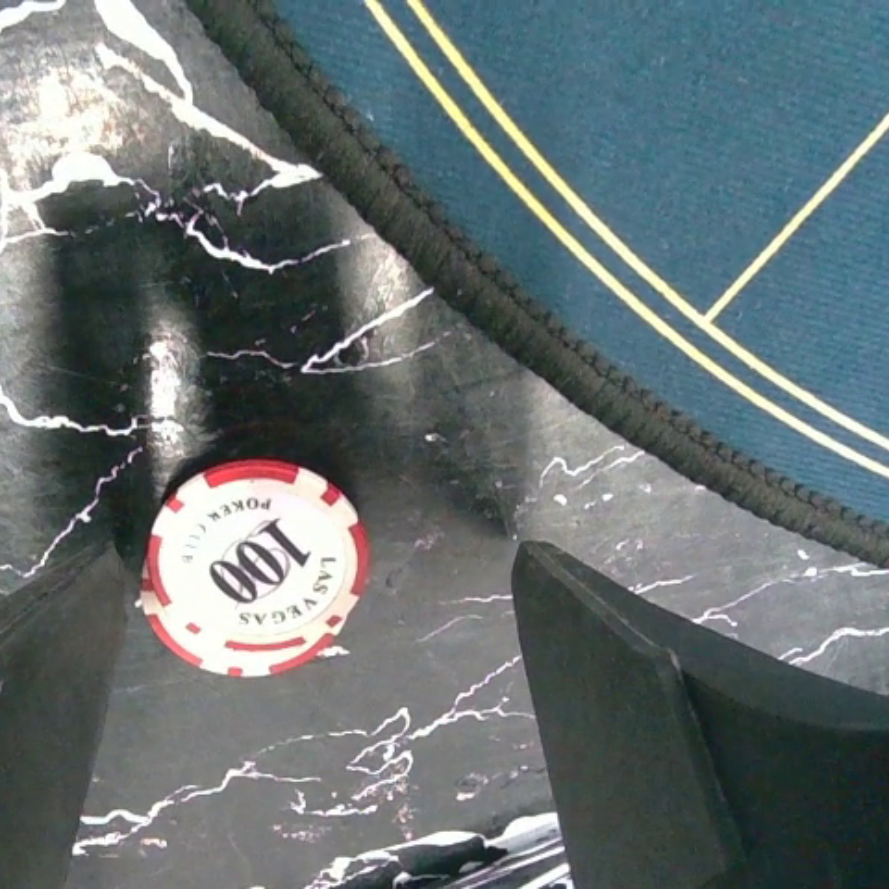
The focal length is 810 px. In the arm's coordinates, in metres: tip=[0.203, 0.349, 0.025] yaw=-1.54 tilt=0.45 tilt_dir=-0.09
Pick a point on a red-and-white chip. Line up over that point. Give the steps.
Red-and-white chip: at (256, 563)
Going straight down, the gripper lands at: (321, 555)
Offset right in the picture ≈ -0.012 m
Offset up in the picture ≈ 0.000 m
Picture right, in the arm's axes = (cos(yaw), sin(yaw)) = (cos(-1.54), sin(-1.54)) = (0.031, -1.000)
Picture up, in the arm's axes = (-sin(yaw), cos(yaw)) = (1.000, 0.031)
Move = offset right × picture right + offset up × picture up = -0.012 × (0.031, -1.000) + 0.000 × (1.000, 0.031) = (0.000, 0.012) m
Goal = tip + move = (0.203, 0.349) + (0.000, 0.012) = (0.203, 0.361) m
Distance to move = √(0.000² + 0.012²) = 0.012 m
Already lined up (within 0.02 m)? 0.012 < 0.02, so yes
